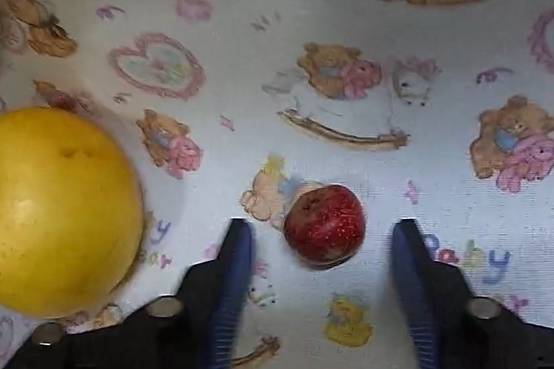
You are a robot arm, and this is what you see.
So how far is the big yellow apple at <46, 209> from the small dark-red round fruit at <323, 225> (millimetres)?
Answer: Around 90 millimetres, point to point.
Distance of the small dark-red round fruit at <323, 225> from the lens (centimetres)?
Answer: Looks like 12 centimetres.
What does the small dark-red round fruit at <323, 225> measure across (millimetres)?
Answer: roughly 26 millimetres
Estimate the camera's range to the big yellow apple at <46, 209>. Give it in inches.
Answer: Roughly 4 inches from the viewpoint.
